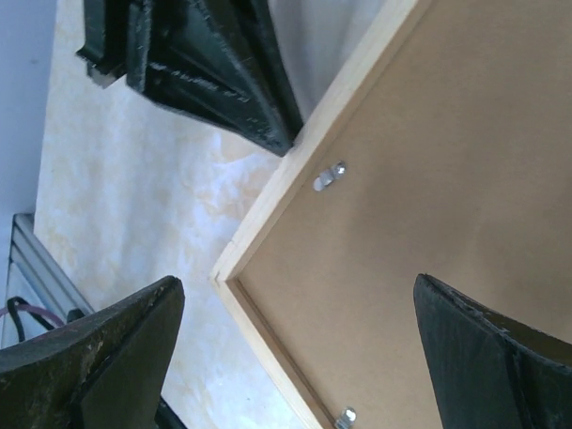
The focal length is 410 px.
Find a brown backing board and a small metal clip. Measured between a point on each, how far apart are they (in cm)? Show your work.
Brown backing board: at (520, 141), depth ≈ 17.3 cm
Small metal clip: at (332, 174), depth ≈ 22.5 cm
Difference in the image plane ≈ 7.8 cm
Depth difference = 22.5 − 17.3 = 5.2 cm
Total distance = √(difference in the image plane² + depth difference²) = √(7.8² + 5.2²) = 9.4 cm
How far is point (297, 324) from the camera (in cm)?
24.8
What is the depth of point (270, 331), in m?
0.259
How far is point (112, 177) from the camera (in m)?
0.392
